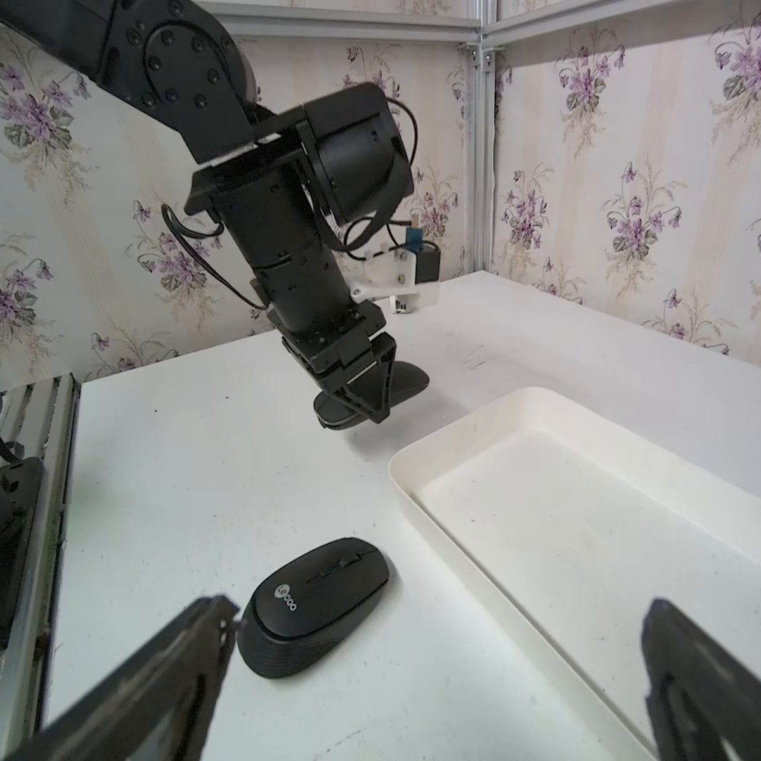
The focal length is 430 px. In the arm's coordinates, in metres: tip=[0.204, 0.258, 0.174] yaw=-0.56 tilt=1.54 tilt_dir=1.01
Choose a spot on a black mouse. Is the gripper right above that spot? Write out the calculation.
Black mouse: at (405, 384)
Spot straight below the gripper: below the image
Error right in the image ≈ -0.025 m
Error up in the image ≈ 0.291 m
Image right, in the arm's axes = (cos(yaw), sin(yaw)) = (cos(-0.56), sin(-0.56)) = (0.847, -0.531)
Image up, in the arm's axes = (-sin(yaw), cos(yaw)) = (0.531, 0.847)
Move = error right × image right + error up × image up = -0.025 × (0.847, -0.531) + 0.291 × (0.531, 0.847) = (0.133, 0.260) m
New position = tip + move = (0.204, 0.258) + (0.133, 0.260) = (0.337, 0.518) m
Length of the move = √(0.133² + 0.260²) = 0.292 m
Lined up (within 0.02 m)? 0.292 ≥ 0.02, so no
